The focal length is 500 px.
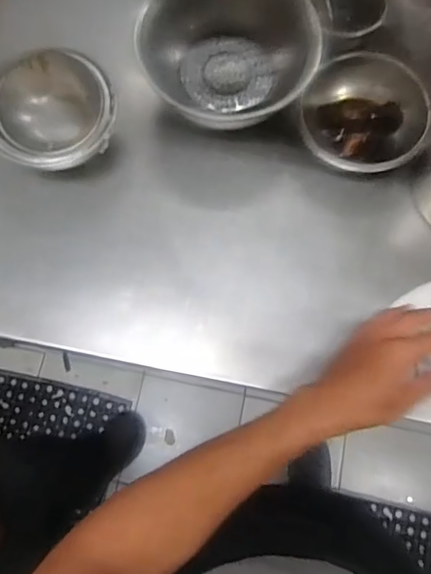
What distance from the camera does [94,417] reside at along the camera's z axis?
55.80 inches

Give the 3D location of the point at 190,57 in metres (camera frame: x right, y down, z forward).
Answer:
(-0.034, -0.318, 0.682)

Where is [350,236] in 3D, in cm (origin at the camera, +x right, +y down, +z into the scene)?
(17.3, -6.5, 63.2)

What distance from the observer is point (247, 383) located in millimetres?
602

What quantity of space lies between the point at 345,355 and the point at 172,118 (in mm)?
425

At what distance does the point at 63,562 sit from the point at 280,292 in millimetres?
374

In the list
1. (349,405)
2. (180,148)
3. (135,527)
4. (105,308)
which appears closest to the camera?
(135,527)

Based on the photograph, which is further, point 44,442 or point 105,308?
point 44,442

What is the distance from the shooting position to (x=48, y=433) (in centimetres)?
139.9

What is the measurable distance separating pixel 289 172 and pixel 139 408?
96.4 centimetres

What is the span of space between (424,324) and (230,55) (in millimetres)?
457

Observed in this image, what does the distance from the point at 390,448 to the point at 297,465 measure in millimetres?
258

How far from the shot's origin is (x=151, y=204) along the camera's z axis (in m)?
0.668

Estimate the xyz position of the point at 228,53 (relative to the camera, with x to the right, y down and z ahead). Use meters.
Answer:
(0.018, -0.330, 0.695)

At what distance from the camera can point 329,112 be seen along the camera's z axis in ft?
2.208

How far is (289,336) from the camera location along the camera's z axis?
617 millimetres

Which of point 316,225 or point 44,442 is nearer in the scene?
point 316,225

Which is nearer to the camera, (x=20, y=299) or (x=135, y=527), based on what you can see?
(x=135, y=527)

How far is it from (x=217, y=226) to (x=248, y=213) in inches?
1.75

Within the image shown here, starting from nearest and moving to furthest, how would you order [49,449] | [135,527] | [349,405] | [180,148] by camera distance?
[135,527], [349,405], [180,148], [49,449]

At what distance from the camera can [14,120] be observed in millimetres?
645

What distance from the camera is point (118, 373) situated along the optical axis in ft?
4.867

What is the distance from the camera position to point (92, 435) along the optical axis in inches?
55.19
